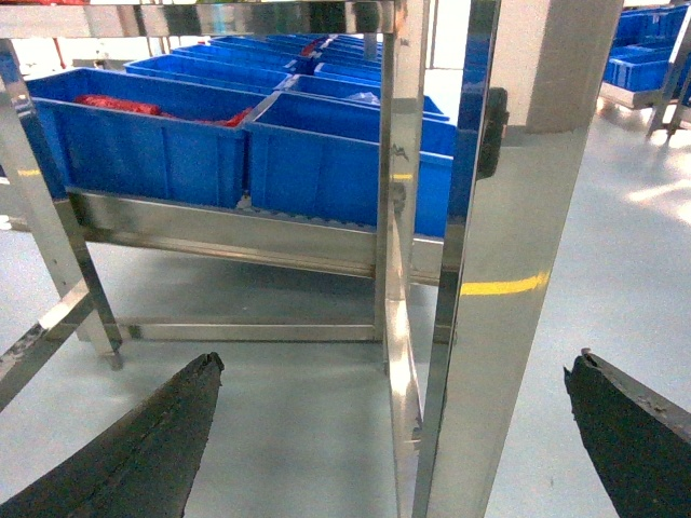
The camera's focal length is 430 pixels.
range to pixel (506, 231)	16.6 centimetres
pixel (176, 473) distance to camera	8.4 centimetres
which nearer pixel (208, 162) or pixel (249, 78)	Pixel (208, 162)
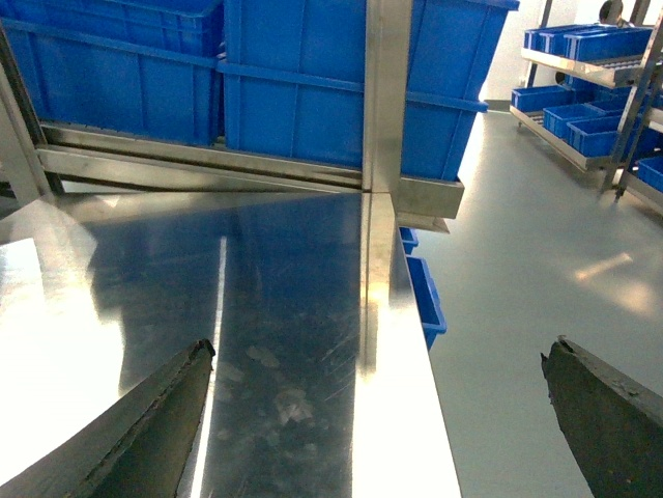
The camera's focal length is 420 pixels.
range to pixel (261, 67)	71.3 centimetres
pixel (81, 357) distance to camera	38.8 centimetres
which nearer pixel (632, 417) or pixel (386, 42)	Pixel (632, 417)
